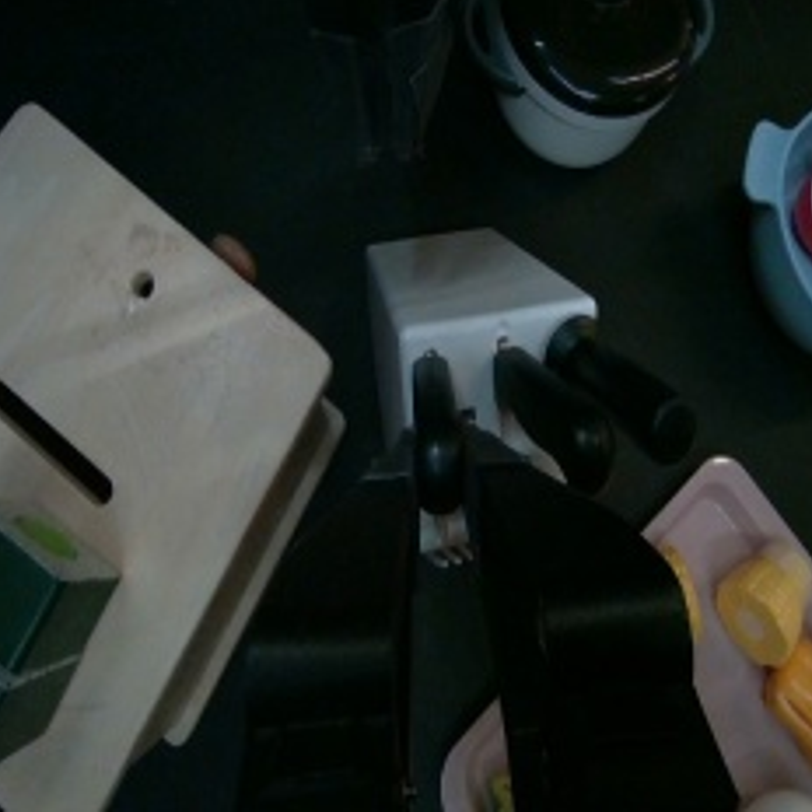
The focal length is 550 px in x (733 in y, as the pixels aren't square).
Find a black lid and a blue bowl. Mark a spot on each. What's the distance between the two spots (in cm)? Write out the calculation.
Black lid: at (593, 61), depth ≈ 28.9 cm
Blue bowl: at (792, 274), depth ≈ 29.2 cm
Difference in the image plane ≈ 13.7 cm
Depth difference = 29.2 - 28.9 = 0.3 cm
Distance = √(difference in the image plane² + depth difference²) = √(13.7² + 0.3²) = 13.7 cm
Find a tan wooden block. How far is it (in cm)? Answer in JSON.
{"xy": [138, 411], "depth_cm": 19.3}
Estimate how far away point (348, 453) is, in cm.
30.4
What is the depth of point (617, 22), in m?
0.292
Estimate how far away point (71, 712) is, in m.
0.175
